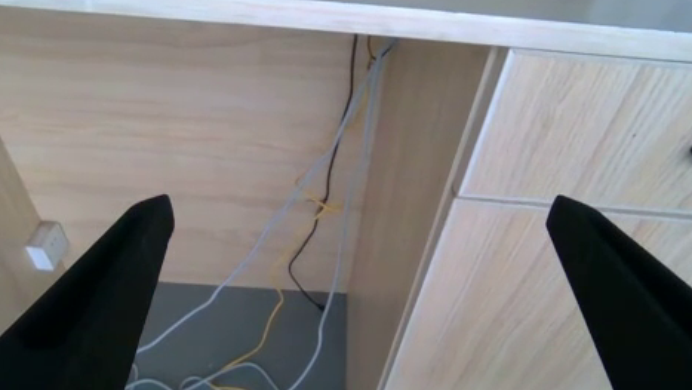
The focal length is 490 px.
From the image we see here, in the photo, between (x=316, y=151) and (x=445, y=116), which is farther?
(x=316, y=151)

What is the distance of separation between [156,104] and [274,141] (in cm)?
23.6

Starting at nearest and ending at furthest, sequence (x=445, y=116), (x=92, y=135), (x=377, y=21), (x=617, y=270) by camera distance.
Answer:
1. (x=617, y=270)
2. (x=377, y=21)
3. (x=445, y=116)
4. (x=92, y=135)

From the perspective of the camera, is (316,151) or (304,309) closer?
(316,151)

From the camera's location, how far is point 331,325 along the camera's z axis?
1.259 metres

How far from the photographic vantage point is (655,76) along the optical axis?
0.307 meters

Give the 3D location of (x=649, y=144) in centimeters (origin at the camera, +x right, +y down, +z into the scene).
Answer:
(20.4, -3.3, 34.3)

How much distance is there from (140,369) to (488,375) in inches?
35.87

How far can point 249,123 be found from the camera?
3.208 ft

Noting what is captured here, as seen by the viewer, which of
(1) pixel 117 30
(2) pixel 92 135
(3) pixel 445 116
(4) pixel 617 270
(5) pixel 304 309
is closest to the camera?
(4) pixel 617 270

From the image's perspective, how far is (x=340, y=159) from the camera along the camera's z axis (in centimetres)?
102.1

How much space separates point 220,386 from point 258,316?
0.199 metres

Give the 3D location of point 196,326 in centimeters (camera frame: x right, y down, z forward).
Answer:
(-38.1, 34.0, 123.6)

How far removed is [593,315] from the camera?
10.9cm

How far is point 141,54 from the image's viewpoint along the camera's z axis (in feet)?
2.903

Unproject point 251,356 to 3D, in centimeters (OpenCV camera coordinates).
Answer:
(-23.2, 40.1, 119.2)

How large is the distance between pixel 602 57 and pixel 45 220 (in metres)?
1.243

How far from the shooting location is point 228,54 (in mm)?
880

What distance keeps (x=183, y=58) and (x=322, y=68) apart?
24.8 cm

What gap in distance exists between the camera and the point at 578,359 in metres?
0.528

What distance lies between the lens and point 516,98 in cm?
32.0

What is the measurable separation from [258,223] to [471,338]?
734mm

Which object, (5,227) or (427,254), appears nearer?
(427,254)
